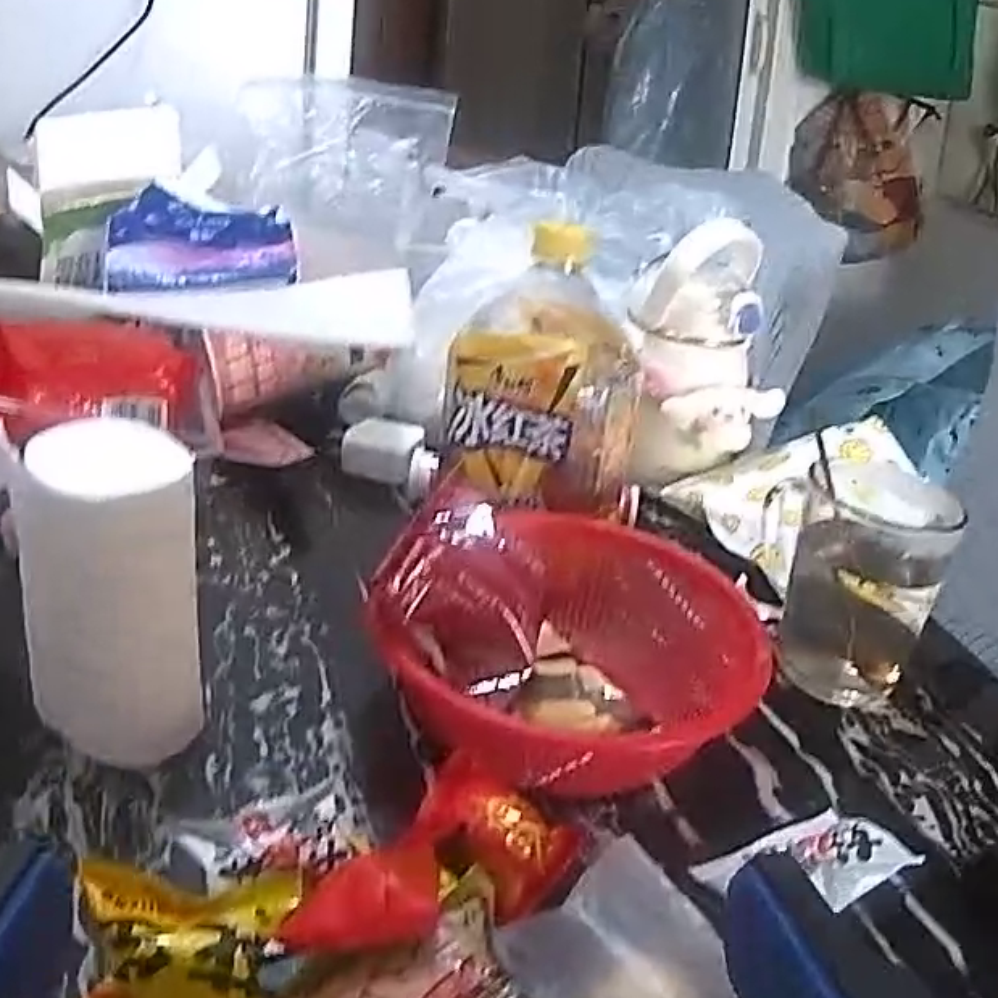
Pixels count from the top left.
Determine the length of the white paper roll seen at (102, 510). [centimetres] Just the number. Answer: 14.5
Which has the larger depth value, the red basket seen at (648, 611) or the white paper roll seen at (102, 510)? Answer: red basket
